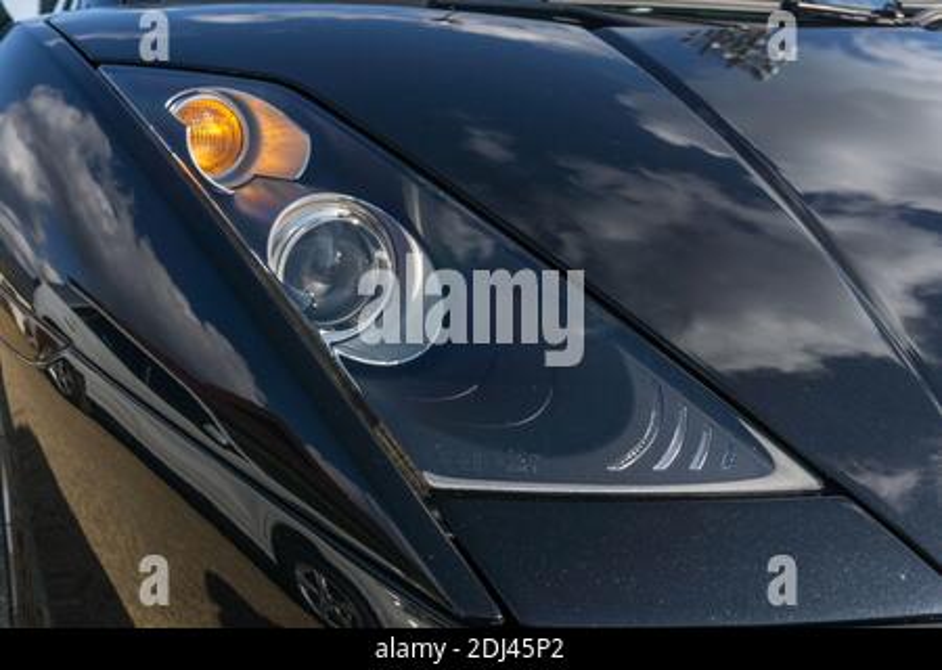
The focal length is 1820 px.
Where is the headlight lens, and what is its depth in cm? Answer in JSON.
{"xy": [472, 382], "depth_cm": 113.5}
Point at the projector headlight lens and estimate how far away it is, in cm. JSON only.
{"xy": [331, 260], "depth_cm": 118.6}
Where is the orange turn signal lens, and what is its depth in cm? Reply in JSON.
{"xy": [212, 135], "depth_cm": 124.8}
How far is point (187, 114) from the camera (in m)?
1.256
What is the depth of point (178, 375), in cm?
111.5
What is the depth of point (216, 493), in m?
1.083
